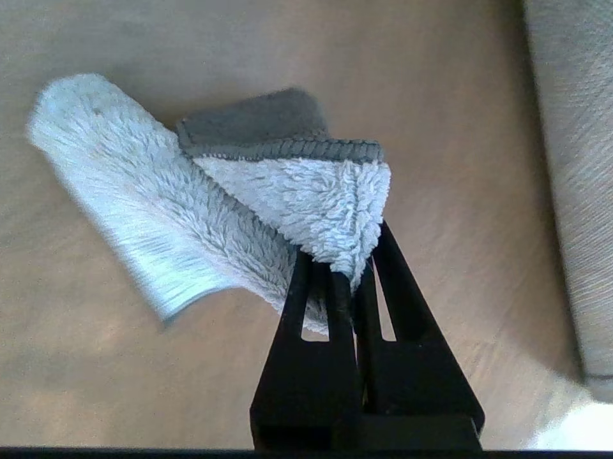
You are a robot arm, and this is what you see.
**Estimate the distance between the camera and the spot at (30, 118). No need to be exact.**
217 mm.

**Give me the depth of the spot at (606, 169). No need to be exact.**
302 mm.

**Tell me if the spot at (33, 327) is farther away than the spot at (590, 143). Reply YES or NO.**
NO.

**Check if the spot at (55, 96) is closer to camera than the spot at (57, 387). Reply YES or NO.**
YES.

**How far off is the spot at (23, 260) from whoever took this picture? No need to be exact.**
237 mm.

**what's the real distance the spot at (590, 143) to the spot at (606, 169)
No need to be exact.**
23 mm.

